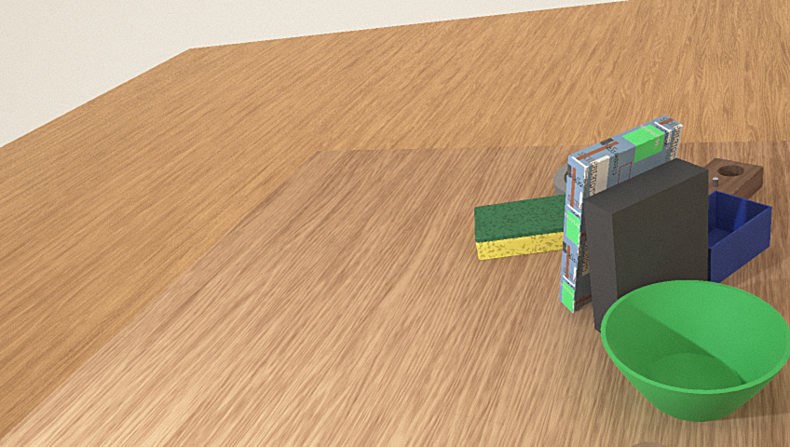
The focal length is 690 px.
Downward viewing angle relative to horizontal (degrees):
28
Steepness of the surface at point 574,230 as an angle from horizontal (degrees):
90
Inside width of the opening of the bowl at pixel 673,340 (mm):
116
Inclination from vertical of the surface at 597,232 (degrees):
0
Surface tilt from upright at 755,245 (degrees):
0
